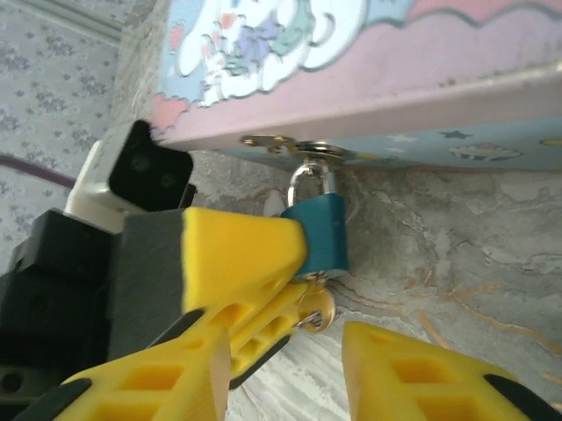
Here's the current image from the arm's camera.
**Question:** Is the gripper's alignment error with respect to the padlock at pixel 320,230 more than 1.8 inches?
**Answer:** No

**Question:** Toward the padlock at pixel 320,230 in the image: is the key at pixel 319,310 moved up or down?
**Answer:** Up

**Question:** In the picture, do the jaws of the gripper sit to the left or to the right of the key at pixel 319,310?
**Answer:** Left

